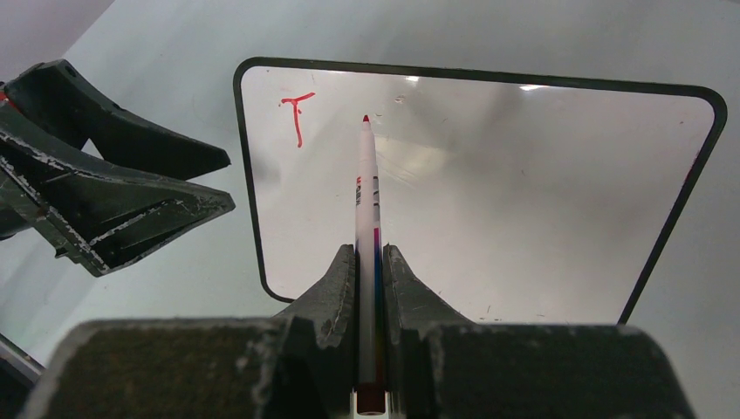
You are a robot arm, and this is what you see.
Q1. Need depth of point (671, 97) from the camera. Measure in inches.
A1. roughly 8.4 in

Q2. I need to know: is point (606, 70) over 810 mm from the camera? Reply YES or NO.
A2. NO

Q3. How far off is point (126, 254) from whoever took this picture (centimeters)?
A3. roughly 22.2 cm

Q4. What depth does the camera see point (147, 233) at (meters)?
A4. roughly 0.226 m

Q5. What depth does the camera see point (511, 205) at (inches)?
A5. roughly 10.2 in

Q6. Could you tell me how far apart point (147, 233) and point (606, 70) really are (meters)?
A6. roughly 0.478 m

